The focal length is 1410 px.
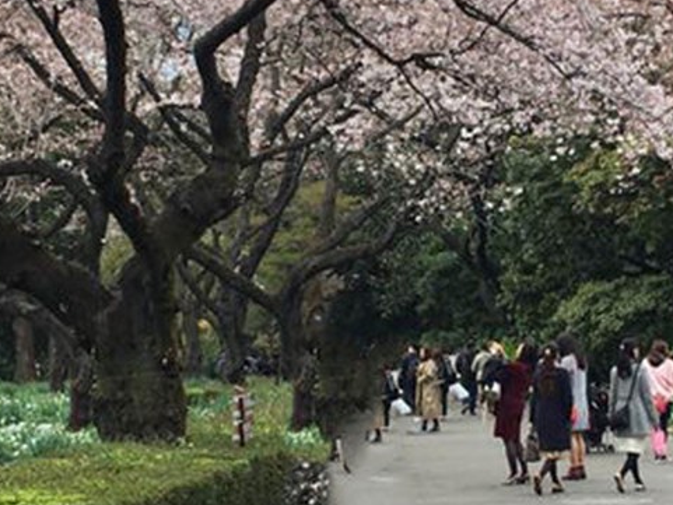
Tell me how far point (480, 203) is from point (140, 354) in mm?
23987

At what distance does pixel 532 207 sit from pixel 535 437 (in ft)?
70.1

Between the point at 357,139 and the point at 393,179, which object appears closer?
the point at 357,139

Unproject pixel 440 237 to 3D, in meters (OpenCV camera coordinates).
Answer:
(3.02, -0.44, 41.06)

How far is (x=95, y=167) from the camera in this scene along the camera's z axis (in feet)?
41.7

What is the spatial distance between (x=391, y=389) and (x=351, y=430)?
4083 mm

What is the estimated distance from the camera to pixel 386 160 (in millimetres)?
30584

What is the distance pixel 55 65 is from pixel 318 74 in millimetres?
3879

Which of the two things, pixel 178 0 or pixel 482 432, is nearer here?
pixel 178 0

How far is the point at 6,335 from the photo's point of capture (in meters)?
55.6

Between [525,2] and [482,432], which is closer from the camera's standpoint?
[525,2]

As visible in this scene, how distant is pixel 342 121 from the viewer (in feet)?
73.0

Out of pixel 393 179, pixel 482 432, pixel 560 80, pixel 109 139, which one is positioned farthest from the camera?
pixel 393 179

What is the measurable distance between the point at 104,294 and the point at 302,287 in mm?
15874

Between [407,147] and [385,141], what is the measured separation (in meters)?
1.45

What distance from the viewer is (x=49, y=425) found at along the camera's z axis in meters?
16.2

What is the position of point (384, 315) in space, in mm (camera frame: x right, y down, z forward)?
(1516, 2011, 44835)

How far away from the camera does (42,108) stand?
74.1 feet

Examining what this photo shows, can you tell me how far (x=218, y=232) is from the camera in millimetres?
38876

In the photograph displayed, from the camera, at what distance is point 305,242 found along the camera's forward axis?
38.7 m

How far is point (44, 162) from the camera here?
49.8 ft

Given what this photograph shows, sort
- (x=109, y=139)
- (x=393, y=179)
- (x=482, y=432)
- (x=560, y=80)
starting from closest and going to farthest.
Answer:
(x=109, y=139) → (x=560, y=80) → (x=482, y=432) → (x=393, y=179)

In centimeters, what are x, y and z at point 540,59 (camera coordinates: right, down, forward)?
(226, -213, 1565)
